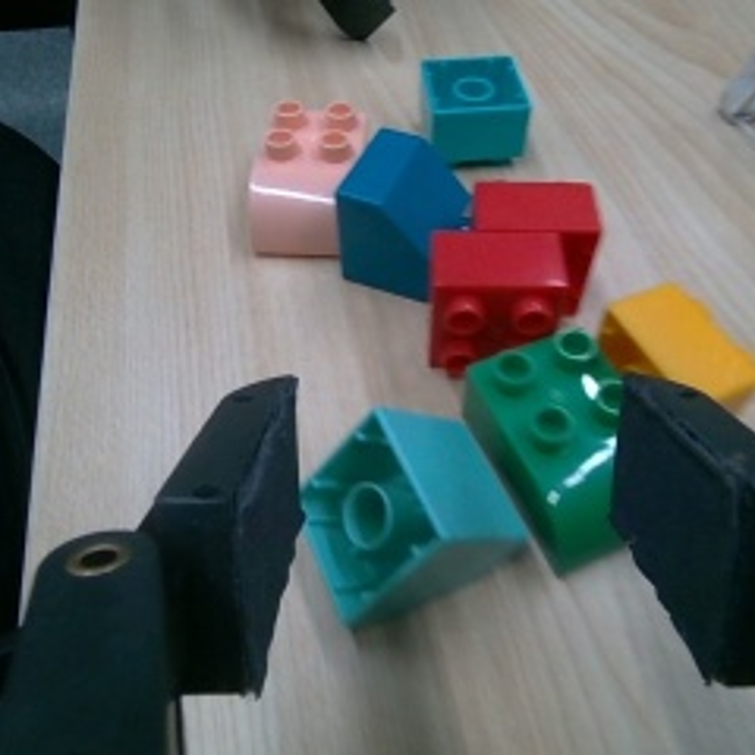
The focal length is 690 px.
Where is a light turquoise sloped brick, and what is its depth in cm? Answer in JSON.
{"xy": [413, 511], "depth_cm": 13.2}
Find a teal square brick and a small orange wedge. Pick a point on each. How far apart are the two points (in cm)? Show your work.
Teal square brick: pixel (476, 105), depth: about 21.9 cm
Small orange wedge: pixel (684, 344), depth: about 14.7 cm
Offset in the image plane: about 8.8 cm
Depth offset = 21.9 - 14.7 = 7.2 cm
Straight-line distance = sqrt(offset in the image plane^2 + depth offset^2) = sqrt(8.8^2 + 7.2^2) = 11.4 cm
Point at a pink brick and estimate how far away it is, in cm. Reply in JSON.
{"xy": [300, 177], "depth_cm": 19.7}
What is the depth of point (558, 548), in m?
0.14
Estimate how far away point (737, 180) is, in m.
0.23
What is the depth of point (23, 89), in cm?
134.3
